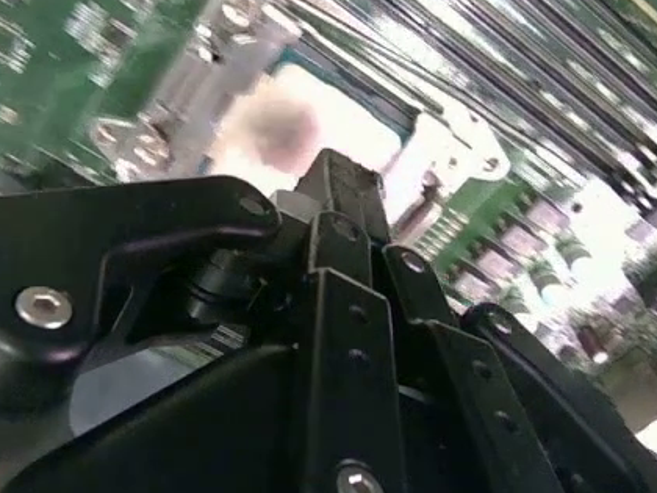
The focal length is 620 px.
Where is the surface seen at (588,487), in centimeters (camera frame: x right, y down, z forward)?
(4.0, 3.7, 9.8)

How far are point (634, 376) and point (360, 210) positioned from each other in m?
0.14

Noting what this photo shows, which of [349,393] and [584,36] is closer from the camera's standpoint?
[349,393]

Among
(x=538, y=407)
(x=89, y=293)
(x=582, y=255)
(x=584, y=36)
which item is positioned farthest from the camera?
(x=582, y=255)

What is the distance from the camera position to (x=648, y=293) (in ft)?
0.68

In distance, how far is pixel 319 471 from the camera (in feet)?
0.21

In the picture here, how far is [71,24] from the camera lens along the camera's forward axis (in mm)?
156

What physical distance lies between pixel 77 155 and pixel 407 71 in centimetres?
9.7

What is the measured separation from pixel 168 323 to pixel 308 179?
61mm

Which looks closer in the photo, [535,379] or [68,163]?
[535,379]

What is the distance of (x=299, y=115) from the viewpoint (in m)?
0.16

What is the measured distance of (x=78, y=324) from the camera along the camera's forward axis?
0.07 metres

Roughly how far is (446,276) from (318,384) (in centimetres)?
13.3

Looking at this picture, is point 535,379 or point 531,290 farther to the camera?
point 531,290

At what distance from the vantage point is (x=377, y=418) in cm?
7.5

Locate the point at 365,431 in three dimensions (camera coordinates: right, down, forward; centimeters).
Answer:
(0.4, 2.1, 7.2)

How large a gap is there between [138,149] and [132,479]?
125mm

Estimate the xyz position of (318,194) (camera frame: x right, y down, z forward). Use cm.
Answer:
(-0.2, -1.2, 14.2)

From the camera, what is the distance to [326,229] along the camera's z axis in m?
0.12

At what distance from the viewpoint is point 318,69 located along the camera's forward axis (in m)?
0.16

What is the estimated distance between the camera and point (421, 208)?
0.18 m

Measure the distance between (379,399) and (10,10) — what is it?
0.14m

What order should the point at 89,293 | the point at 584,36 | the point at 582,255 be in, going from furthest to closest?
the point at 582,255
the point at 584,36
the point at 89,293
